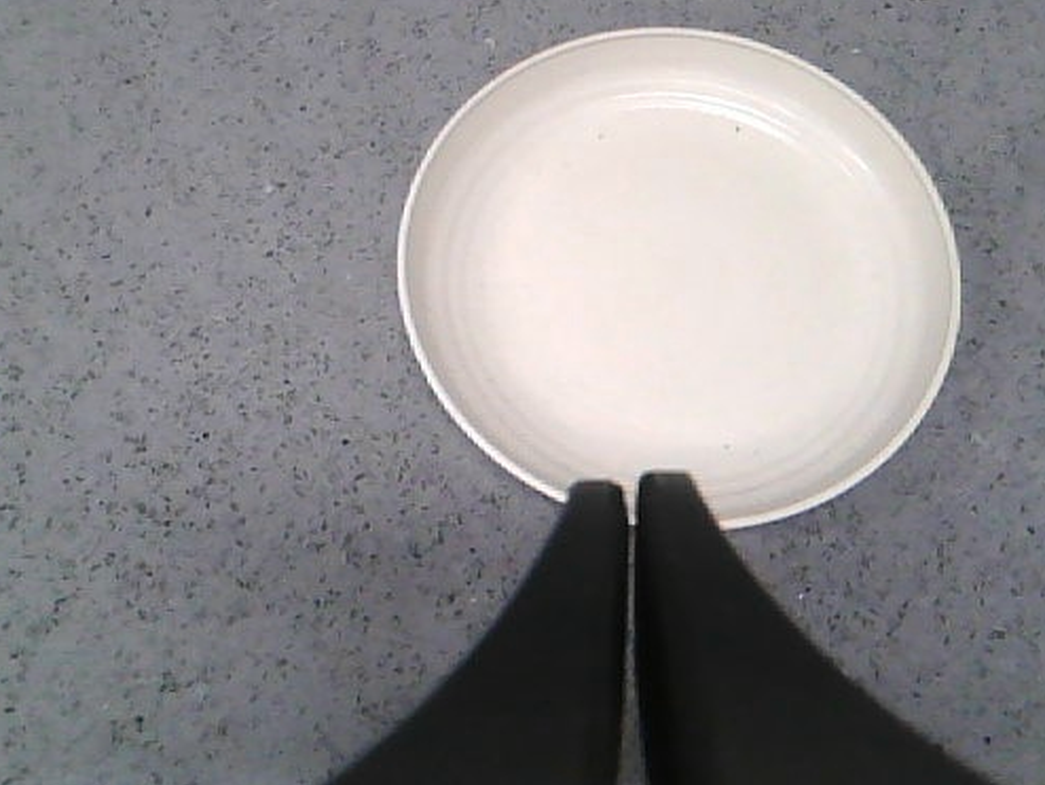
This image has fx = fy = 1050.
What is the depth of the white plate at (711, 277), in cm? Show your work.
Physical size ~ 19.4 cm
Edges: (400, 227), (956, 317)
Apparent size = sqrt((956 - 400)**2 + (317 - 227)**2) = 563 px
Distance = focal length * physical size / apparent size = 1050 * 19.4 / 563 = 36.2 cm
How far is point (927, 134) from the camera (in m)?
0.431
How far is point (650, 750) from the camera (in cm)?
11.1
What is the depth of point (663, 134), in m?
0.408
